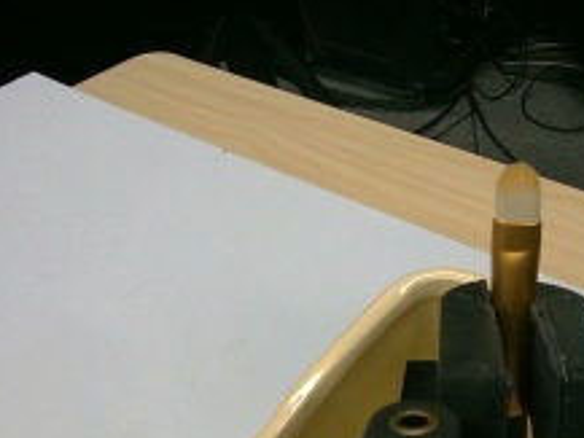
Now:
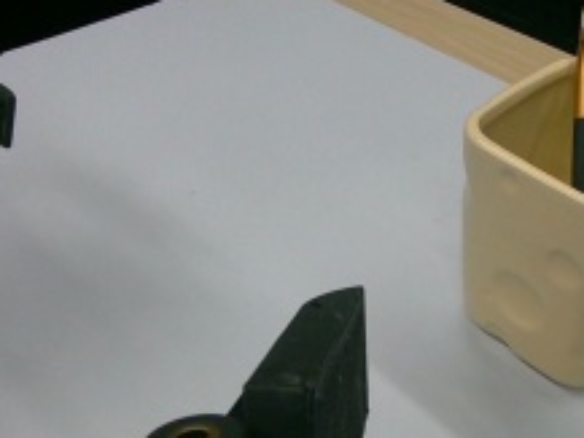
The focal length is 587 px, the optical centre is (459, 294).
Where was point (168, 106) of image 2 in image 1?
out of view
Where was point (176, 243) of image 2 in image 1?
out of view
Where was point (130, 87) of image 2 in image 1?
out of view
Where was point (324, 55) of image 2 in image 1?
[111, 194]
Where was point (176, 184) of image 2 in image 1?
out of view
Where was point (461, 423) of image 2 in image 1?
out of view
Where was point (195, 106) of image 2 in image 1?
out of view
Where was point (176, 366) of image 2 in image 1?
out of view
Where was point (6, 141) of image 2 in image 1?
out of view
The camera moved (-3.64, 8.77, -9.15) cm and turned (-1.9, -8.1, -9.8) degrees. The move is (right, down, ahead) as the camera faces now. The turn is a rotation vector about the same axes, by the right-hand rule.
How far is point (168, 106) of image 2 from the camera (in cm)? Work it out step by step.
Same point in image 1: out of view, so can't triangulate
Depth by eye ~ 41.4 cm
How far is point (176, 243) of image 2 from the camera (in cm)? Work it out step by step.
Same point in image 1: out of view, so can't triangulate
Depth by eye ~ 32.5 cm
